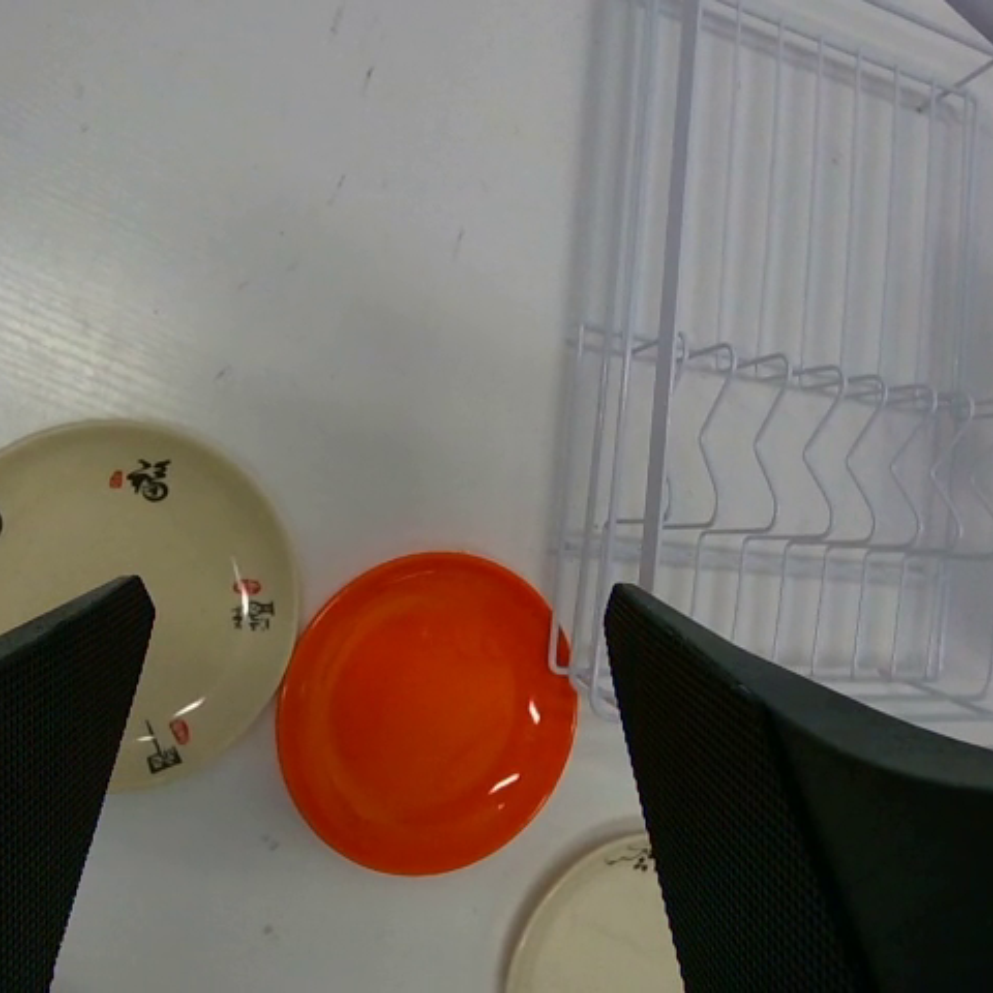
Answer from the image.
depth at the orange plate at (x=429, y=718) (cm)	38.2
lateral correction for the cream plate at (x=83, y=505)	left
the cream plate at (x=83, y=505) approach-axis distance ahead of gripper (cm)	12.7
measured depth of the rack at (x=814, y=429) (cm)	46.5
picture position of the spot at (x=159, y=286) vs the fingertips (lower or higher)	higher
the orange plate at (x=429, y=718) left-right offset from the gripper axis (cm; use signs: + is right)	1.7
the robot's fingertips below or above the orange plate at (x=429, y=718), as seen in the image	above
